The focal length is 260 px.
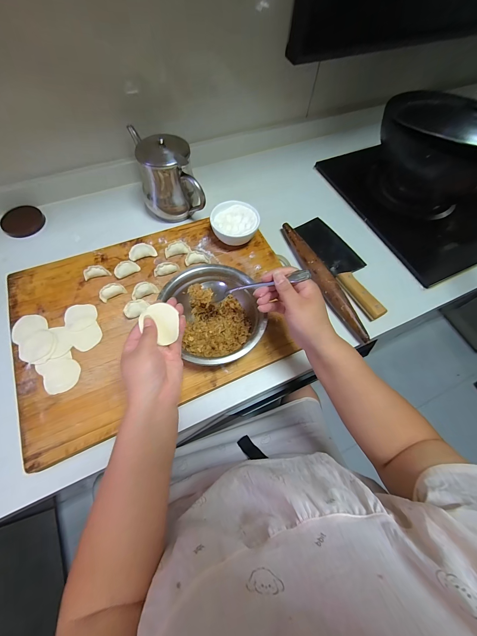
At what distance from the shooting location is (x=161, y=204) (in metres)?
0.570

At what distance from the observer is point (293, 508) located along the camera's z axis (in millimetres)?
266

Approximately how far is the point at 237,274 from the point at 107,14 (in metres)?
0.539

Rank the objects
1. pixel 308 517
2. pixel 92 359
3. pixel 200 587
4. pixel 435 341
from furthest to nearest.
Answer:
pixel 435 341 > pixel 92 359 > pixel 308 517 > pixel 200 587

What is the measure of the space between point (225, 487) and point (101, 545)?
15.9 centimetres

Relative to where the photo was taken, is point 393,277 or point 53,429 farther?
point 393,277

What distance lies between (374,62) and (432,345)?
4.020ft

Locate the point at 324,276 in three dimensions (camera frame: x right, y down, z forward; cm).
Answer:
(17.1, -8.4, 51.7)

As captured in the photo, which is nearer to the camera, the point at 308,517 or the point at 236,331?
the point at 308,517

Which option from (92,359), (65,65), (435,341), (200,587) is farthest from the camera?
(435,341)

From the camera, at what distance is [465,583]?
16.9cm

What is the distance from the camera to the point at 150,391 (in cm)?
29.0

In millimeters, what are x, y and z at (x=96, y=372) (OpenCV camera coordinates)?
(-230, 88, 418)

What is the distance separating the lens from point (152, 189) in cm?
54.0

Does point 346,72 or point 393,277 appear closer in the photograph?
point 393,277

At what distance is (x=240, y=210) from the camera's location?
1.771 feet

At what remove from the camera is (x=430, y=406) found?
141.1cm

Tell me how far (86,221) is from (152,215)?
150mm

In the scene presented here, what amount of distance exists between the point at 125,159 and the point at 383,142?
58.5 centimetres

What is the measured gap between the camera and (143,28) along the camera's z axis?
515 millimetres

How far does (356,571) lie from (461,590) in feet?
0.222

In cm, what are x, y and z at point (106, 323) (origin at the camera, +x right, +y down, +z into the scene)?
(-23.2, 1.0, 45.5)

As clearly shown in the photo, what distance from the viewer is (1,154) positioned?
51.6 centimetres
